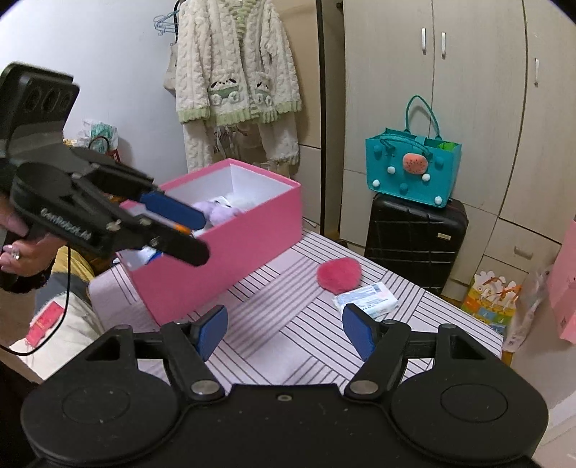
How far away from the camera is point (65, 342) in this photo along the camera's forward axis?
538 millimetres

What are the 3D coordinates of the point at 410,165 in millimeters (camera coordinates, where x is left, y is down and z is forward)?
(-391, -260, 727)

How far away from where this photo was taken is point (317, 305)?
364 millimetres

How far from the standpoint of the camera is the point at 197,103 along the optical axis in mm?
844

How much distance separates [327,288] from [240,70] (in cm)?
95.0

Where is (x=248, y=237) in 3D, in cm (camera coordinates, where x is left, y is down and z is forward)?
(4.9, -1.8, 37.7)

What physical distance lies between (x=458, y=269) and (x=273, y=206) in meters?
1.024

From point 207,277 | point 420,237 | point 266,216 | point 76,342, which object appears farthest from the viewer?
point 420,237

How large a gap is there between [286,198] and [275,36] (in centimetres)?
96.1

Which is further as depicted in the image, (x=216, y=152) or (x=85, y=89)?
(x=216, y=152)

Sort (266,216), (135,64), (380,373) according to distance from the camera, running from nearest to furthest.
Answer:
1. (380,373)
2. (266,216)
3. (135,64)

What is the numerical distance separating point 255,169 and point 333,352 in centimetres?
34.2

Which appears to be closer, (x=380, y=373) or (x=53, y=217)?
(x=380, y=373)

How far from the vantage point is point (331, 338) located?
0.318 meters

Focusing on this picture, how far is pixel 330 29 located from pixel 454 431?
1.234 meters

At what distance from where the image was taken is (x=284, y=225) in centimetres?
42.4

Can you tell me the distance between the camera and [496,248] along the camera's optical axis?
84.8cm

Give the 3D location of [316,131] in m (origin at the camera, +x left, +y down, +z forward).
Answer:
(-0.164, -0.581, 1.217)

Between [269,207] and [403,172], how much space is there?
0.609 meters

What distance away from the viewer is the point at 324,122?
2.720ft

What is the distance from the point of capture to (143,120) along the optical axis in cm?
125.4

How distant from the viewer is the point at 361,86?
0.860 metres

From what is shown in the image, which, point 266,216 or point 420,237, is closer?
point 266,216
